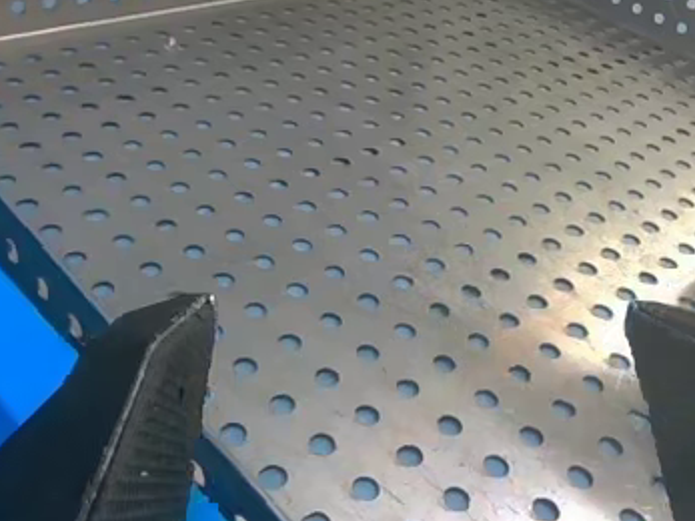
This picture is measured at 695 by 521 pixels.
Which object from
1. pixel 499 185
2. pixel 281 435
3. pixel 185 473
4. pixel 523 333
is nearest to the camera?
pixel 185 473

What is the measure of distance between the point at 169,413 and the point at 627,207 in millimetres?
249

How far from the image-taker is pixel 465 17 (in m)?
0.414

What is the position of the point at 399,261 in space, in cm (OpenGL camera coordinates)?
(1.6, 0.0, -24.3)

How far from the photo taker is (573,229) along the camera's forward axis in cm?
28.0

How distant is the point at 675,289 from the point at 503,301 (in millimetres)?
66

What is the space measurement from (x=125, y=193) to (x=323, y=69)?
0.412ft

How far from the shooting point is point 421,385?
20.7 cm

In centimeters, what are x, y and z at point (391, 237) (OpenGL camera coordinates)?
(1.4, 0.7, -25.3)

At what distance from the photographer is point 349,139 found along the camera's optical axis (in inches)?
11.55

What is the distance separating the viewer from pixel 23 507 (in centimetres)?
6.4

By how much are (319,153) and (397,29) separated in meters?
0.130

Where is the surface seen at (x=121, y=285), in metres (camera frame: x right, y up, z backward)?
(-0.061, -0.007, -0.213)

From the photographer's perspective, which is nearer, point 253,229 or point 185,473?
point 185,473

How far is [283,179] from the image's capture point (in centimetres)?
26.4

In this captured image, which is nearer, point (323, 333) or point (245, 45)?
point (323, 333)

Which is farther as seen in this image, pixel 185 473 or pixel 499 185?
pixel 499 185

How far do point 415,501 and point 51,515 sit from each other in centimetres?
12.8

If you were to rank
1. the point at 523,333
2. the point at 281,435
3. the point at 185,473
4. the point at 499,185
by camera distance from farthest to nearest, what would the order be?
the point at 499,185, the point at 523,333, the point at 281,435, the point at 185,473

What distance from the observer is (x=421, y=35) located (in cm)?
38.1

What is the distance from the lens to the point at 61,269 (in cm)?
16.1

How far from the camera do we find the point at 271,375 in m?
0.200
